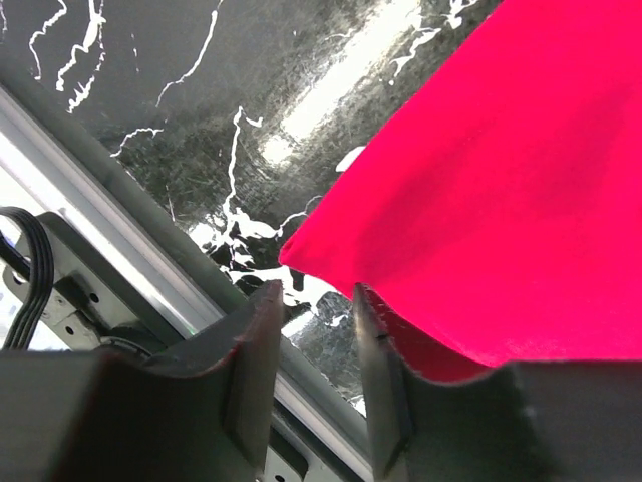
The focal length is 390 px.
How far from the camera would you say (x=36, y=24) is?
0.156 m

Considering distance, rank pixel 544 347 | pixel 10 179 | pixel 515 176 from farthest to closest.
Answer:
pixel 10 179 > pixel 544 347 > pixel 515 176

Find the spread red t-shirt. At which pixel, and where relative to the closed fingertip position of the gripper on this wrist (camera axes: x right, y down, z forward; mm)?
(482,181), offset (52, -39, -28)

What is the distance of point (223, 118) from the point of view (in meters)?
0.147

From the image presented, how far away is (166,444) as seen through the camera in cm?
5.1

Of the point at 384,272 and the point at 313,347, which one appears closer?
the point at 384,272

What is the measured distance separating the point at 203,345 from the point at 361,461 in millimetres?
159

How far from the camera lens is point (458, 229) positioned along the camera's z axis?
0.130m

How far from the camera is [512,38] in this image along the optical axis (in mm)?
104

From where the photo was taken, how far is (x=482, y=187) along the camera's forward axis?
12.2 centimetres

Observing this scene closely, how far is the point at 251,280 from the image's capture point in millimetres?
176

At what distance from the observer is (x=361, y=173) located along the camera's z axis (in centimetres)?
13.1

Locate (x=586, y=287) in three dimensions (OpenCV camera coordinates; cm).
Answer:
(8.6, 1.4, 12.6)

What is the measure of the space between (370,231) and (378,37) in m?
0.062

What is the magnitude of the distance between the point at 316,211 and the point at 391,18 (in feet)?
0.217

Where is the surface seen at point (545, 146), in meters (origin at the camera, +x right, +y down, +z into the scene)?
(0.065, -0.029, 0.113)

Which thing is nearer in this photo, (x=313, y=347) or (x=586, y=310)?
(x=586, y=310)
